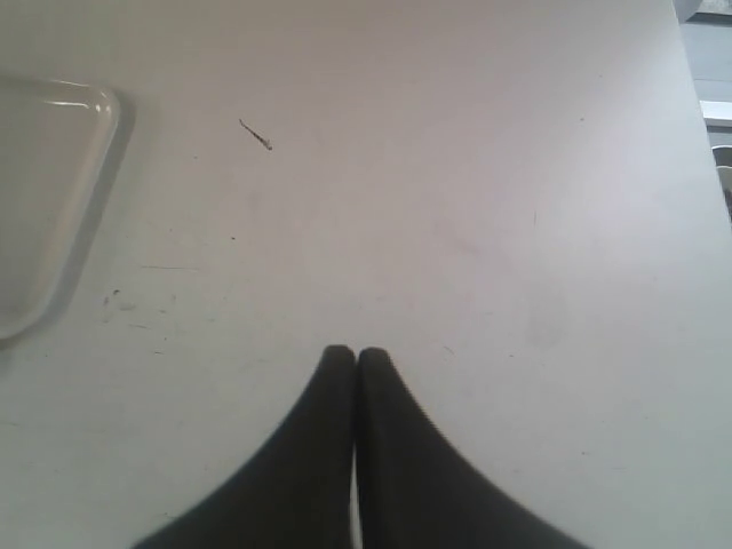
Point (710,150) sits 0.445 meters from the camera.
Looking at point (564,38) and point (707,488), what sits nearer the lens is point (707,488).
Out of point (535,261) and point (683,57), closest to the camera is point (535,261).
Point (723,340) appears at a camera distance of 0.377 meters.
